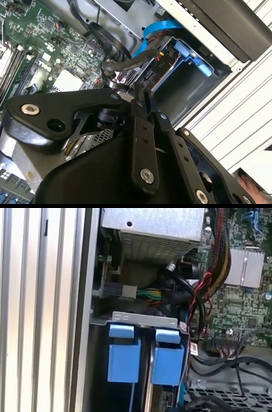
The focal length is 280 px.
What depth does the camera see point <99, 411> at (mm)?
294

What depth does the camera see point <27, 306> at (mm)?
337

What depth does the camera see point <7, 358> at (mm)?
338

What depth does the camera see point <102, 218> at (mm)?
172

